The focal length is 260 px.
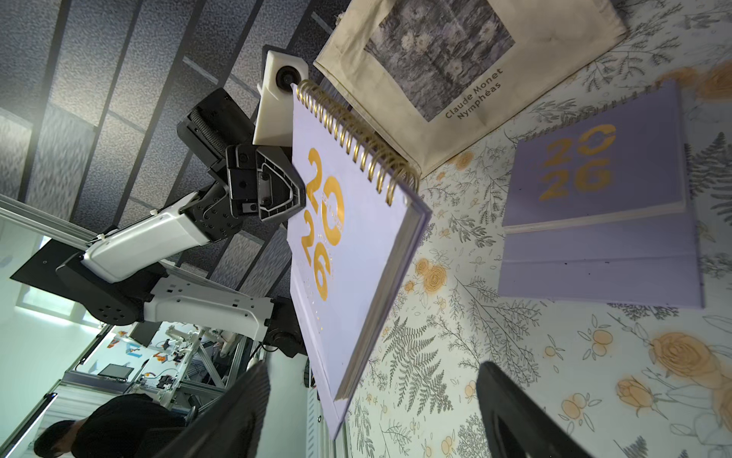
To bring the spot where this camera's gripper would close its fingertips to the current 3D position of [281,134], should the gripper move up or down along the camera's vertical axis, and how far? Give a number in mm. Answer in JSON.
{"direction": "up", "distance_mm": 131}

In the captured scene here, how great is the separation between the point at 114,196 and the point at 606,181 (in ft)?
3.156

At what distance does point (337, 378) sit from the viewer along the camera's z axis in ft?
0.572

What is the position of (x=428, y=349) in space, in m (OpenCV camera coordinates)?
(0.081, 0.151, 0.350)

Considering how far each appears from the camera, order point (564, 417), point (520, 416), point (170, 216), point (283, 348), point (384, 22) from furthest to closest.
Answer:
point (283, 348) > point (384, 22) > point (170, 216) > point (564, 417) > point (520, 416)

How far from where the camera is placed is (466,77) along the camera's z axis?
1.372 feet

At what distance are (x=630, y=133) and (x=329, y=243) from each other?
323 mm

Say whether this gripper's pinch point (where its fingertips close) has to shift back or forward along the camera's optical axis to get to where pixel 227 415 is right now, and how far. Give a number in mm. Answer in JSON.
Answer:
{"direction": "back", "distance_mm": 21}

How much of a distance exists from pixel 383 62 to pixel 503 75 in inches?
7.68

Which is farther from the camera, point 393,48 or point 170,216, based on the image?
point 393,48

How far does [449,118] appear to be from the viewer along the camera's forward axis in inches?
18.51

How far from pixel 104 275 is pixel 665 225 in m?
0.650

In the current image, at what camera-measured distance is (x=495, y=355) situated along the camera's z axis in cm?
27.6

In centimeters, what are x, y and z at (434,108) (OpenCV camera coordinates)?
(11.8, -20.7, 46.6)

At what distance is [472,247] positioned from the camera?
37.0 cm

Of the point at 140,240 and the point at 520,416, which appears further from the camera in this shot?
the point at 140,240

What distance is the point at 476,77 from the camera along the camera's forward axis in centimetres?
41.4

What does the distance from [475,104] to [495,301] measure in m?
0.315

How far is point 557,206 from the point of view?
295mm

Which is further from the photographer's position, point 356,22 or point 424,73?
point 424,73

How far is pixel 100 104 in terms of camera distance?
550 millimetres

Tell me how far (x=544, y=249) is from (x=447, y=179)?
0.242 m

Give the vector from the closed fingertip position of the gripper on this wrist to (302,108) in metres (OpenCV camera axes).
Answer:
(-0.048, -0.132, 0.087)

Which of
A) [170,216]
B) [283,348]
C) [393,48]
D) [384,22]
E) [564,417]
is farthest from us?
[283,348]

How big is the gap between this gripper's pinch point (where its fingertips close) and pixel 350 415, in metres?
0.394

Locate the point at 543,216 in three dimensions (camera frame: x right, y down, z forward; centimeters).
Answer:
(20.6, -1.6, 30.4)

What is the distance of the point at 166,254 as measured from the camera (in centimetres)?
35.8
